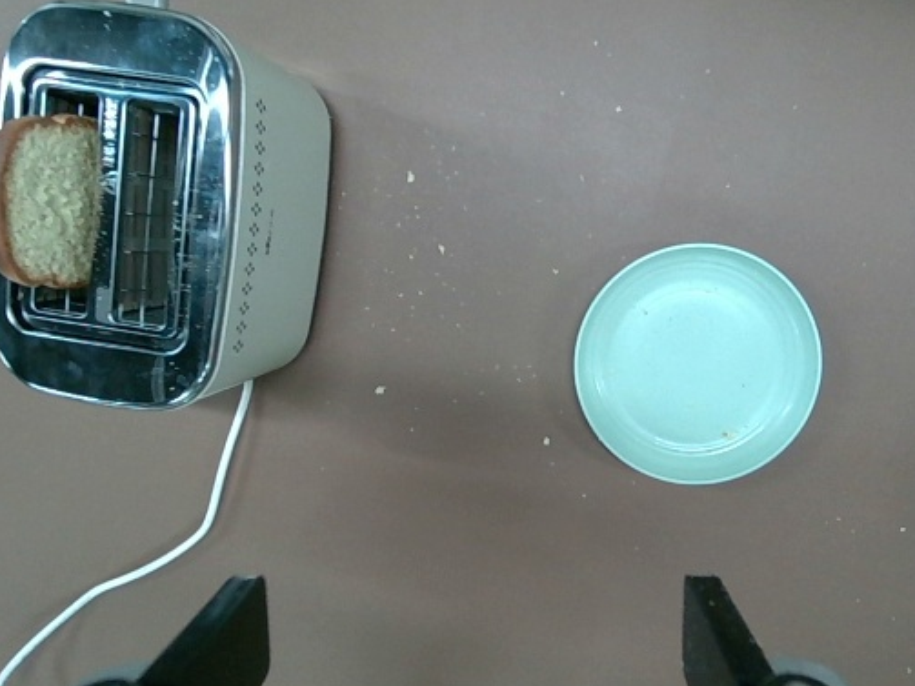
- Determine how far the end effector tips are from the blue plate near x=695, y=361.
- 0.45 metres
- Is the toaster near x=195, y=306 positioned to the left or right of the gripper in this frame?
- left
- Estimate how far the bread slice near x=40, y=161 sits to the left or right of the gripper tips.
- 0.27 metres to the left
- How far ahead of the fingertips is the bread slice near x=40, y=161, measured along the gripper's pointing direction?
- 0.26 metres
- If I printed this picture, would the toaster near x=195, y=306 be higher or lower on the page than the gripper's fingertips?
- higher
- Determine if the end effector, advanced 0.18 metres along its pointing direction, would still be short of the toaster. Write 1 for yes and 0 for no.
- 1
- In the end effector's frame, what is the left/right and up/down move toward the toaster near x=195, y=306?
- 0.19 metres to the left / 0.05 metres up
